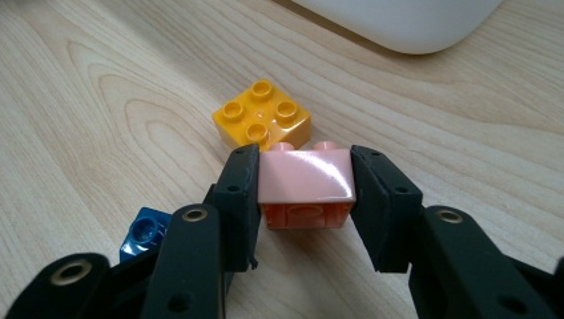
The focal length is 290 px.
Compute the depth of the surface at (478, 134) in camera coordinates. ~13.5 cm
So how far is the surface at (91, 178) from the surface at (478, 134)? ~18.6 cm
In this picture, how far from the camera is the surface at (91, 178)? ~13.9 cm
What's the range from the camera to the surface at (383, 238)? ~7.4 cm
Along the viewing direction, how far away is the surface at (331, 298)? ~10.7 cm
